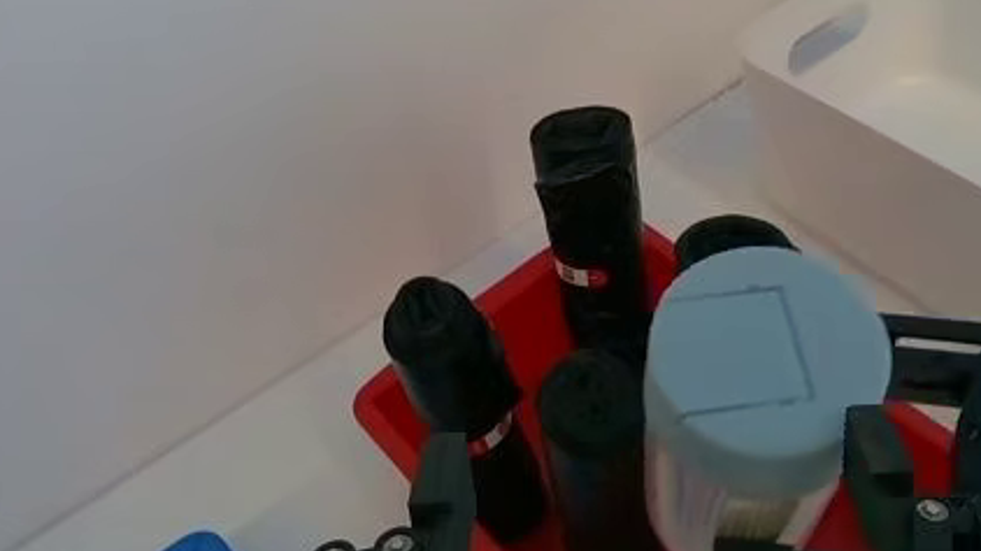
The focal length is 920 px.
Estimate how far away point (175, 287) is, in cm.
45.8
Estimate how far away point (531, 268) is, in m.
0.49
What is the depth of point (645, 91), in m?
0.63
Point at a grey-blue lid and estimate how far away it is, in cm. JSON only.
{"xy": [768, 342], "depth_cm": 19.0}
